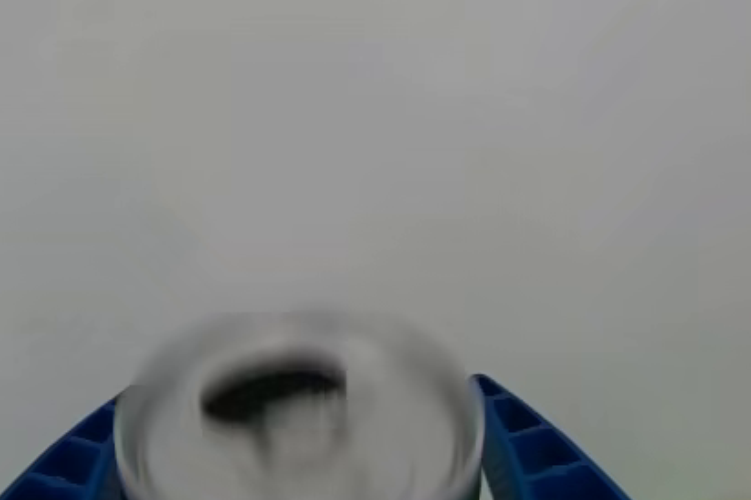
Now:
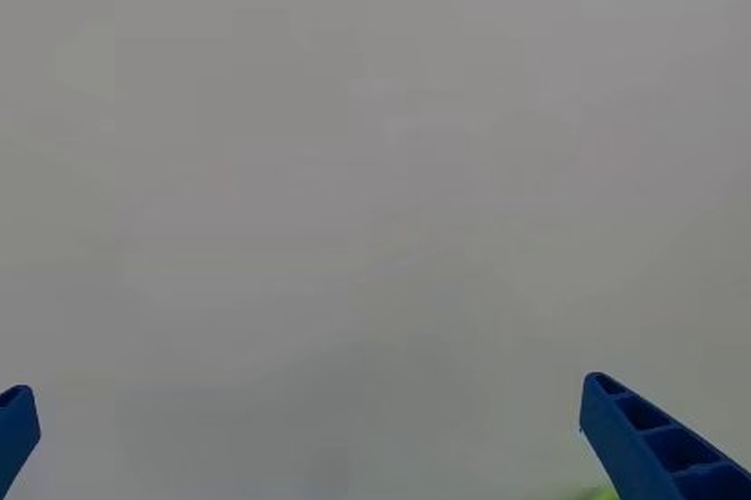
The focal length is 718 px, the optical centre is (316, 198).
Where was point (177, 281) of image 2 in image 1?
[25, 379]
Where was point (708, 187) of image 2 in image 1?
[659, 201]
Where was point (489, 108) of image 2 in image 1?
[370, 144]
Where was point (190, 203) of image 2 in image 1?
[23, 291]
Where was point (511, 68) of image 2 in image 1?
[390, 94]
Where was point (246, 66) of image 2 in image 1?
[64, 130]
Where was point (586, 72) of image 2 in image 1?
[484, 88]
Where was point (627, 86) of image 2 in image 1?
[540, 98]
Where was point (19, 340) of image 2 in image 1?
out of view
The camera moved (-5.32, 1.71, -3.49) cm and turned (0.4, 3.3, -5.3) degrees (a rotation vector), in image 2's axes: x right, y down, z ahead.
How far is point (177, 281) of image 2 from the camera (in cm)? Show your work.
In image 1: (25, 379)
Lens distortion: small
Without the rotation = (25, 379) rotated by (-0.4, -3.3, 5.3) degrees = (-41, 359)
Shift in x = -41 − 177 = -218 px
Pixels from centre = -41 − 316 = -357 px
Depth = (focal length × move right − pixels from centre × move ahead) ÷ shift = (718 × (-5.32) − (-357) × (-3.49)) ÷ (-218) = (-3819.76 − 1245.93) ÷ (-218) = -5065.69 ÷ (-218) = 23.2 cm
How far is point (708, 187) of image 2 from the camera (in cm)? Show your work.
In image 1: (659, 201)
Lens distortion: small
Without the rotation = (659, 201) rotated by (-0.4, -3.3, 5.3) degrees = (608, 235)
Shift in x = 608 − 708 = -100 px
Pixels from centre = 608 − 316 = 292 px
Depth = (focal length × move right − pixels from centre × move ahead) ÷ shift = (718 × (-5.32) − 292 × (-3.49)) ÷ (-100) = (-3819.76 − (-1019.08)) ÷ (-100) = -2800.68 ÷ (-100) = 28.0 cm
